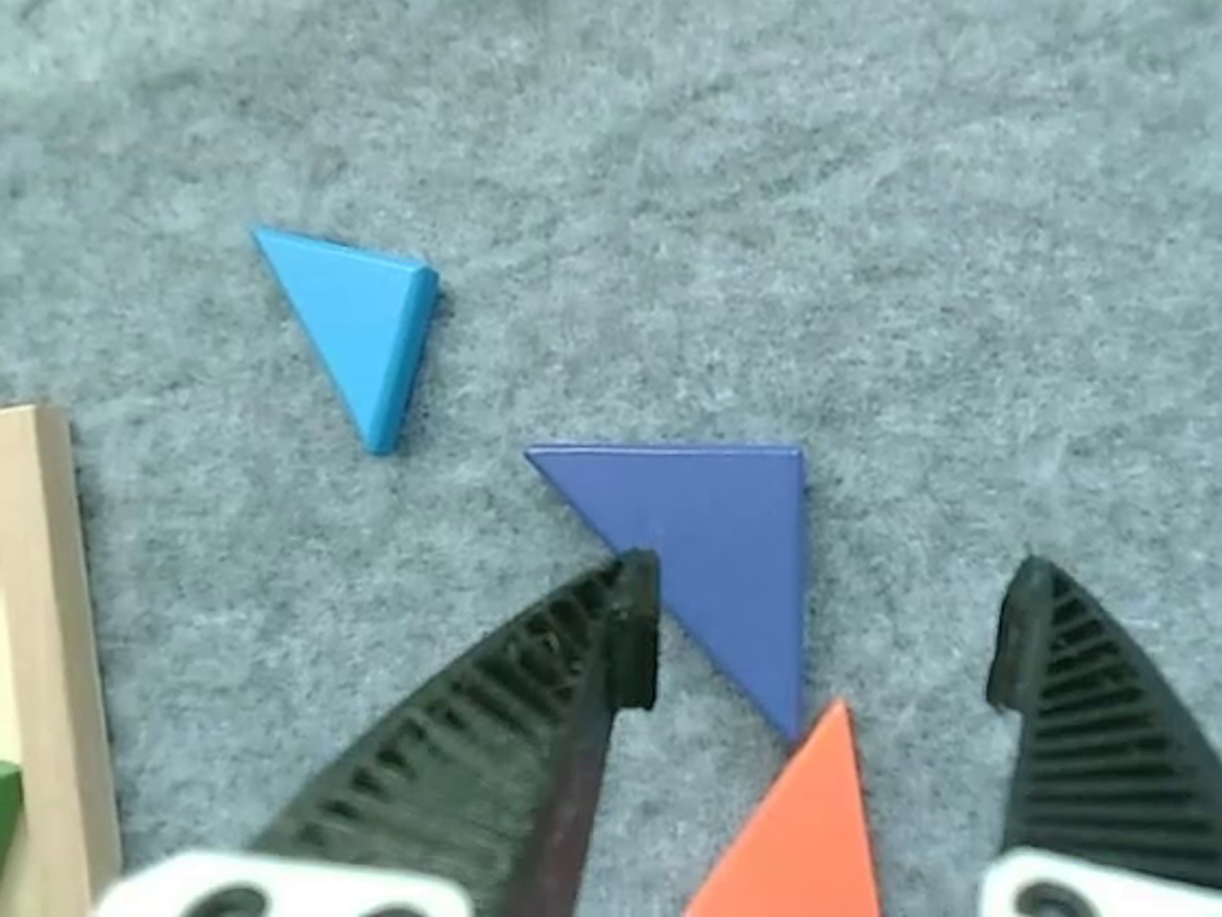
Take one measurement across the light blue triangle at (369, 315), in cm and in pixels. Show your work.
True span ≈ 2.4 cm
Endpoints: (315, 344), (438, 279)
Apparent span = √((438 − 315)² + (344 − 279)²) = 139 px
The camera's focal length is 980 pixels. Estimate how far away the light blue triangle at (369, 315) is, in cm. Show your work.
Distance from the camera = focal length × true span ÷ apparent span = 980 × 2.4 ÷ 139 = 16.9 cm
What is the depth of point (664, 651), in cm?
16.8
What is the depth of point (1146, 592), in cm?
16.0
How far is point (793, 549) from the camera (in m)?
0.159
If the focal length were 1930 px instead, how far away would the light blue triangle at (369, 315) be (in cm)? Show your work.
Distance from the camera = focal length × true span ÷ apparent span = 1930 × 2.4 ÷ 139 = 33.3 cm
